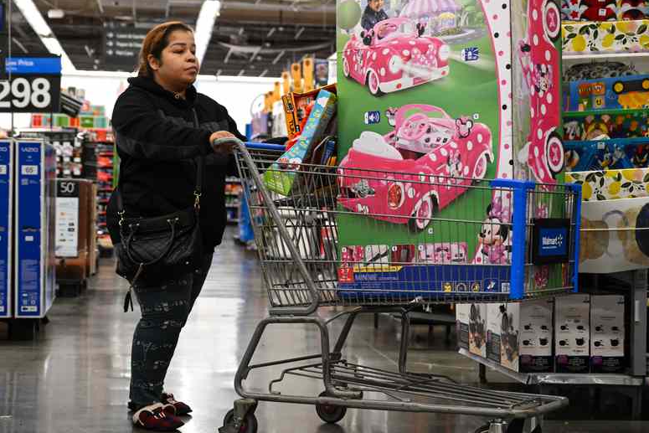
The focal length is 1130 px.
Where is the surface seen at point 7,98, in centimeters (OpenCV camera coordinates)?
(-308, -115, 1107)

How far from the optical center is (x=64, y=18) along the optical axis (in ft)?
87.0

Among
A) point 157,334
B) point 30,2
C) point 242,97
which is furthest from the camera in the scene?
point 242,97

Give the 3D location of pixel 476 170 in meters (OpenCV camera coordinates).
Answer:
(0.54, -0.16, 3.93)

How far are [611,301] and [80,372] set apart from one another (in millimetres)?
2877

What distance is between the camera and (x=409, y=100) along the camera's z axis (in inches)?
159

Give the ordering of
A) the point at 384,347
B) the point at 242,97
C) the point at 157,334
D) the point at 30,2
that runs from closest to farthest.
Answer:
the point at 157,334, the point at 384,347, the point at 30,2, the point at 242,97

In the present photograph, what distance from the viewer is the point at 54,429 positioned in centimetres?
453

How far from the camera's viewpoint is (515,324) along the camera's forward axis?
5.00 metres

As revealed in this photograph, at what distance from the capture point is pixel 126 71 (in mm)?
24227

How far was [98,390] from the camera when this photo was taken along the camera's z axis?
18.1 feet

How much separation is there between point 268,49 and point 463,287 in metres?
25.8

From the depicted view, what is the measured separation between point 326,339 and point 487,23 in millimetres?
1251

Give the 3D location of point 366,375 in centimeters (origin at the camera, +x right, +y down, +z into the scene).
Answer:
(18, 67, 472)

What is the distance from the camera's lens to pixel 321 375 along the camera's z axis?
195 inches

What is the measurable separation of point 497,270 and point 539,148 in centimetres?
51

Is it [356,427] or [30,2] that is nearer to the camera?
[356,427]

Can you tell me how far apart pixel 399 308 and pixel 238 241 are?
2147 centimetres

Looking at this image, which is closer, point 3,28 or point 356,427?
point 356,427

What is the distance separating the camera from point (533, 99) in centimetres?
406

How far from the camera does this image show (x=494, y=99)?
12.8 ft

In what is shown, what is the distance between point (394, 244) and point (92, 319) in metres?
5.52

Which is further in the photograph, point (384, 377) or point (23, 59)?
point (23, 59)
